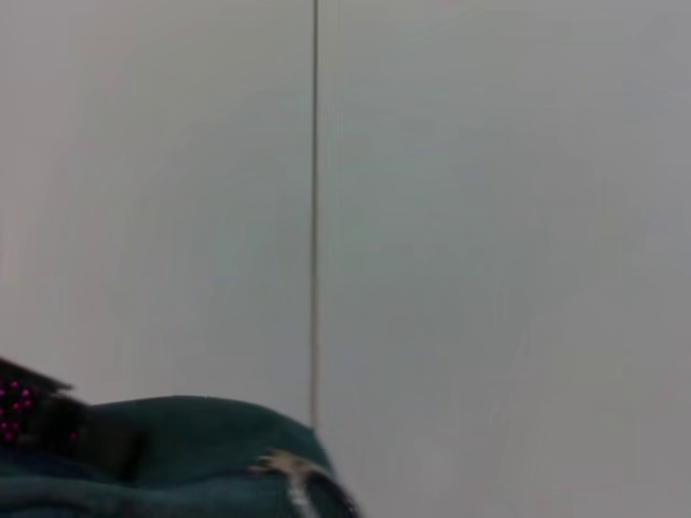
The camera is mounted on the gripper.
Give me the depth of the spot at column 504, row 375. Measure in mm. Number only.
400
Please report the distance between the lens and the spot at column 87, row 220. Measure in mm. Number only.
549
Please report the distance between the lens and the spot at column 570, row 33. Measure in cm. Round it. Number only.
40
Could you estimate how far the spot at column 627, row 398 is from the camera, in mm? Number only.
365
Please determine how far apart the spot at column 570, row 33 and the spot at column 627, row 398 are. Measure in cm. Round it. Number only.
22
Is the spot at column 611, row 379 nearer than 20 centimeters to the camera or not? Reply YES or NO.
NO.
